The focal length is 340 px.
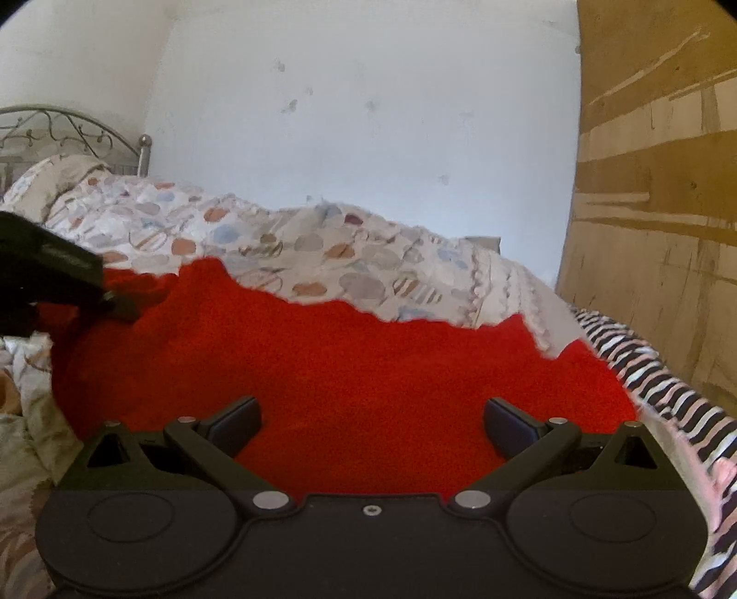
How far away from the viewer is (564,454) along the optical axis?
7.1 cm

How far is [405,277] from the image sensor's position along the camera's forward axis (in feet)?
1.918

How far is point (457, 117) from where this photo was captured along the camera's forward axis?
4.384 ft

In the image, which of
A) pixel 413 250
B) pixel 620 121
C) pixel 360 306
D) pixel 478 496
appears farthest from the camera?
pixel 620 121

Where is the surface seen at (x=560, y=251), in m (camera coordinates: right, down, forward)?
(0.881, -0.312, 1.428)

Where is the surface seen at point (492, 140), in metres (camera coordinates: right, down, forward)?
(0.540, -0.802, 1.342)

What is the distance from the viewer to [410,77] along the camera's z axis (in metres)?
1.307

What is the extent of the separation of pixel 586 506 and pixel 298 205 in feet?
5.415

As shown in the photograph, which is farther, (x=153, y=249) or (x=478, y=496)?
(x=153, y=249)

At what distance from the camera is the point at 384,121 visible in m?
1.388

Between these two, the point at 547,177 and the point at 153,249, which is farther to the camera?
the point at 547,177

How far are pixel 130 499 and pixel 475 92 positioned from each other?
171.6cm

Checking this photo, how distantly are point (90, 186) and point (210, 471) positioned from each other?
1119 mm

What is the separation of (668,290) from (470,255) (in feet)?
1.898

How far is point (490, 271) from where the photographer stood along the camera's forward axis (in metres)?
0.651

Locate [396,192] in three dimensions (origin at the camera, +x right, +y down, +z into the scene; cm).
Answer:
(10.5, -56.2, 147.5)

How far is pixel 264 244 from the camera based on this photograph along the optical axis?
63.9 centimetres

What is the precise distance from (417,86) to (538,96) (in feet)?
1.901

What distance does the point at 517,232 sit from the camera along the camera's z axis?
56.64 inches

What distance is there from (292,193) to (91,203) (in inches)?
39.42

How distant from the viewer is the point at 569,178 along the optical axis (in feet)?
4.345

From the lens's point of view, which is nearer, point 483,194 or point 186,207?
point 186,207

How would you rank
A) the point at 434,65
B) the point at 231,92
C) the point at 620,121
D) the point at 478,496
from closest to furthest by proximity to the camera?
the point at 478,496, the point at 620,121, the point at 434,65, the point at 231,92
